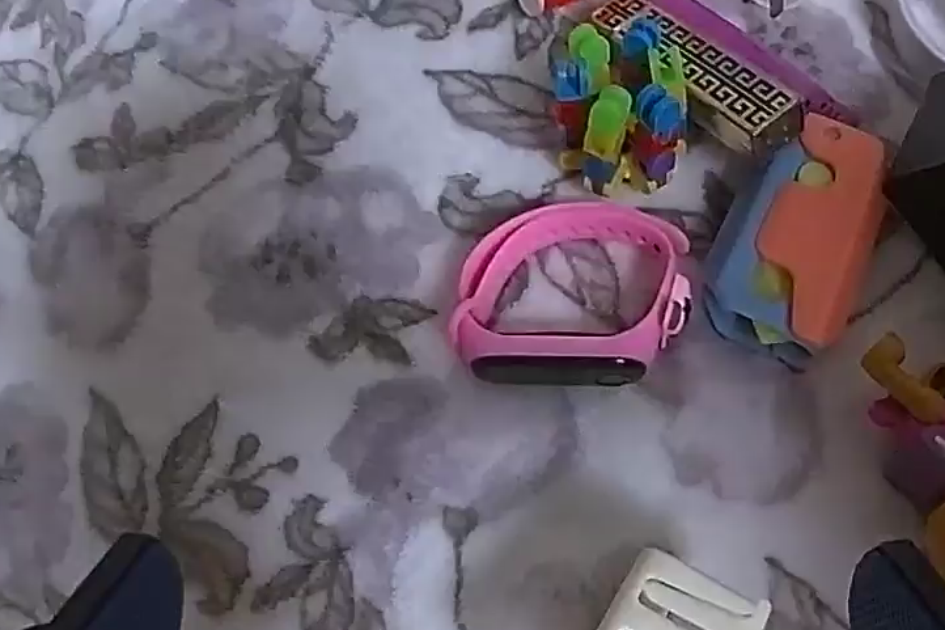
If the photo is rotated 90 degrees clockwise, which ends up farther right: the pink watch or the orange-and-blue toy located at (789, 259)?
the orange-and-blue toy
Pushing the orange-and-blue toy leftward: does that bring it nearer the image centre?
yes
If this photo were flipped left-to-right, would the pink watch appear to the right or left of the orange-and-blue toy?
right
